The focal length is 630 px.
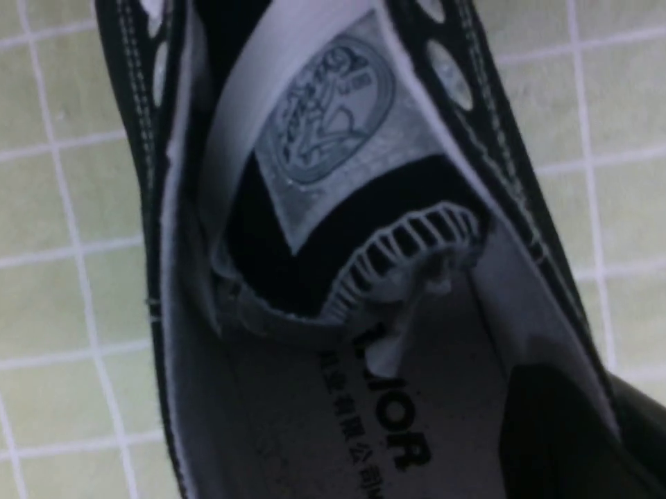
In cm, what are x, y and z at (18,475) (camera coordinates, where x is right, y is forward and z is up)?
(-13.1, 25.8, -9.5)

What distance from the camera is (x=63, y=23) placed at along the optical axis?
0.766 feet

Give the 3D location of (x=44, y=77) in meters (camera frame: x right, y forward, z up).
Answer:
(-0.110, 0.236, 0.065)

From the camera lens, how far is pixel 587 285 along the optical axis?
23.5cm

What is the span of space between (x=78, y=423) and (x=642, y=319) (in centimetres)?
22.3

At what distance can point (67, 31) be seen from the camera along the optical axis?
9.21 inches

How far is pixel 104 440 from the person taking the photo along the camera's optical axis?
0.831ft

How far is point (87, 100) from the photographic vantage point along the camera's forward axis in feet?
0.776

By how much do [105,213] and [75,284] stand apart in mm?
32

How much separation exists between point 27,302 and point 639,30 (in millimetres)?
251

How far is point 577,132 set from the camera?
23.0 centimetres

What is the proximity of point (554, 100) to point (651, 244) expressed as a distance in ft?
0.208

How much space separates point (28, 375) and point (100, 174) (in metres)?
0.088

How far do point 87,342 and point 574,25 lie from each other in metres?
0.218

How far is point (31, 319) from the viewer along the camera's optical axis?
24.9 cm

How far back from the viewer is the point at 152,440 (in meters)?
0.252

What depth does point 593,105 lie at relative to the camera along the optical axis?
0.750 ft

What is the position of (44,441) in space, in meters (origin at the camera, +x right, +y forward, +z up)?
(-0.119, 0.255, -0.079)
